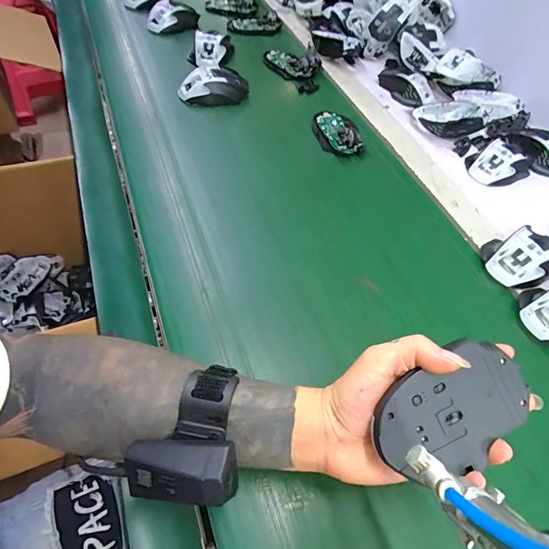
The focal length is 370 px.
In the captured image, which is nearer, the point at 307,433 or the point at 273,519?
the point at 307,433

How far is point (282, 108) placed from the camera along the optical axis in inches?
24.70

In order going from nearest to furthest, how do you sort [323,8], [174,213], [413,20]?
[174,213], [413,20], [323,8]

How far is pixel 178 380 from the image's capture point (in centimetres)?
27.5

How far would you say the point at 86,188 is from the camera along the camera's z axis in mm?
476

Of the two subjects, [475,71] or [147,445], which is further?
[475,71]

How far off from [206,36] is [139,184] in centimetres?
36.3

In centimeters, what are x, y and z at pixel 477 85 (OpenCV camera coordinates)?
(37.1, -34.5, 67.8)

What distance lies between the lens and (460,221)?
1.692 feet

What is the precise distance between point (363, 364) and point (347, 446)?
0.188ft

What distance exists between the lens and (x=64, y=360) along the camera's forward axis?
26.7cm

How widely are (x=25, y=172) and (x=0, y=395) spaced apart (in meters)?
0.589

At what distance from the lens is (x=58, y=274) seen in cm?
89.4

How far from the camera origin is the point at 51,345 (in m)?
0.275

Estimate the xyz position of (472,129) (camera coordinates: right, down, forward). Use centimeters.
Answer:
(32.1, -23.5, 60.3)

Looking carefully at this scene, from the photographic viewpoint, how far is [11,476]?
499mm

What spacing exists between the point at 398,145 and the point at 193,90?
0.349 metres

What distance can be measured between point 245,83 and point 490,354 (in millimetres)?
574

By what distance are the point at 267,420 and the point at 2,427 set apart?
0.601 ft

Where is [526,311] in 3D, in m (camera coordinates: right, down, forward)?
(0.284, 0.042, 0.420)

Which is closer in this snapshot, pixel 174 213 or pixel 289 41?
pixel 174 213

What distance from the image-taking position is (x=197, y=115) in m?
0.632

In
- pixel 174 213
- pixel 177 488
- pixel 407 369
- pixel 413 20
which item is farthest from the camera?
pixel 413 20
